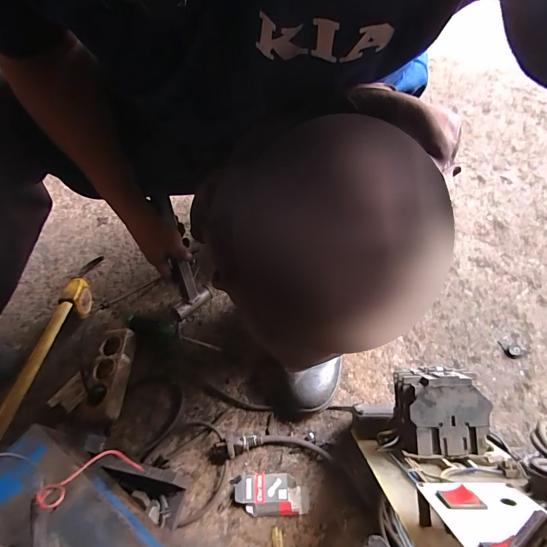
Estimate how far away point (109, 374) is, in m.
0.604
